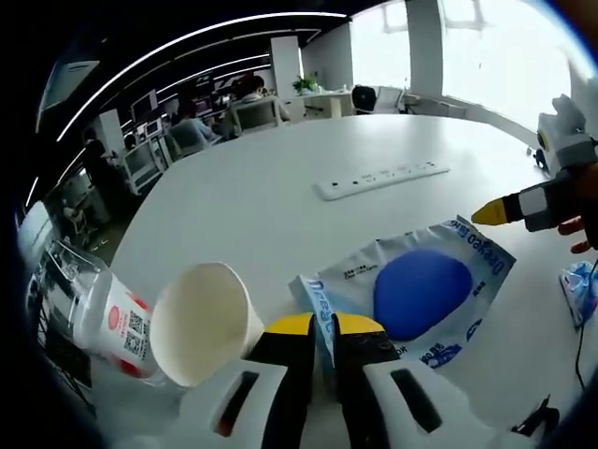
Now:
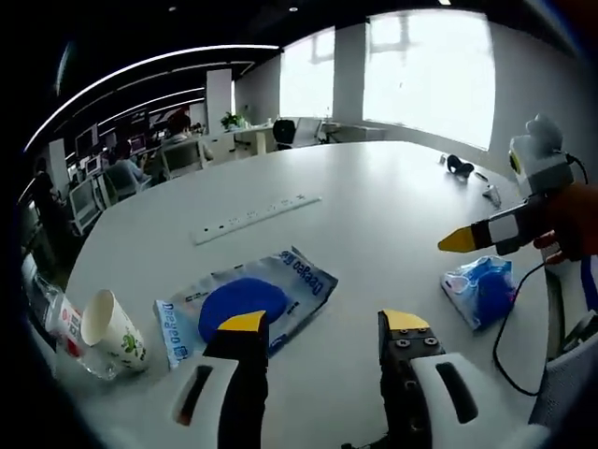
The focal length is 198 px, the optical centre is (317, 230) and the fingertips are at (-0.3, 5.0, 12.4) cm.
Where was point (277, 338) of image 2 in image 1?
[473, 323]
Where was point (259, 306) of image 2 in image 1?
[448, 285]
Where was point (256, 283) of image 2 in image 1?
[436, 257]
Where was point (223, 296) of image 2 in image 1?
[402, 271]
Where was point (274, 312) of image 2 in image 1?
[463, 293]
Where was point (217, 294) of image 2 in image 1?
[392, 267]
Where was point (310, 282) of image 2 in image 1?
[490, 259]
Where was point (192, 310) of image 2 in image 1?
[357, 289]
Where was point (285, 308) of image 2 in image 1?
[471, 288]
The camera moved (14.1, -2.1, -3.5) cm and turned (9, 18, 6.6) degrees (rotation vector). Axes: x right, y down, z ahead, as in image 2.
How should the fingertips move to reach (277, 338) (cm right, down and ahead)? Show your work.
Match in image 1: (473, 323)
Lens distortion: too large to triangulate
Depth ≈ 17.4 cm
Right of the camera ≈ -4.0 cm
Down from the camera ≈ 10.7 cm
From the fingertips = (right, down, depth) - fingertips = (-4.0, 10.7, 17.4) - (-0.3, 5.0, 12.4) = (-3.7, 5.7, 5.0) cm
Is that point where the fingertips would close? no
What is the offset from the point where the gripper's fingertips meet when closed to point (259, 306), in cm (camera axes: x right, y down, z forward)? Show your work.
Match in image 1: (448, 285)
Lens distortion: too large to triangulate
Depth ≈ 20.3 cm
Right of the camera ≈ -6.5 cm
Down from the camera ≈ 8.5 cm
From the fingertips = (right, down, depth) - fingertips = (-6.5, 8.5, 20.3) - (-0.3, 5.0, 12.4) = (-6.2, 3.5, 7.9) cm
Is that point where the fingertips would close? no
